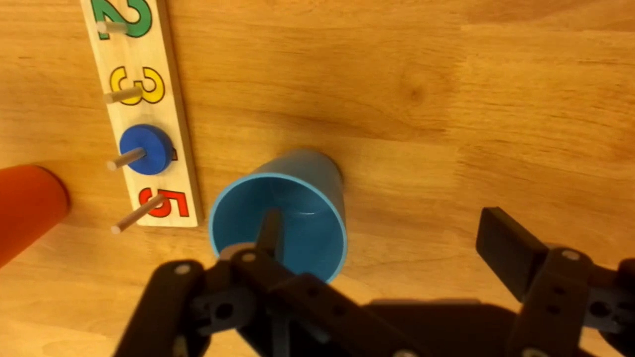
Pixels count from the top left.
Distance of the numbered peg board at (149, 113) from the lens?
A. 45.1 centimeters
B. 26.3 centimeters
B
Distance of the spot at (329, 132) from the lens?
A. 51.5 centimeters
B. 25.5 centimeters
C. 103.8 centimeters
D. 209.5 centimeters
B
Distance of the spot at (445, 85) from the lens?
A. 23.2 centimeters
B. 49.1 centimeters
A
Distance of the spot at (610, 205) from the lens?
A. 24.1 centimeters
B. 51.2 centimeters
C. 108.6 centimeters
A
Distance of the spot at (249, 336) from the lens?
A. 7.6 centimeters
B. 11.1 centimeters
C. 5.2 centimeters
B
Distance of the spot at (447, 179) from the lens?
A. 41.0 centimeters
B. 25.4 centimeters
B
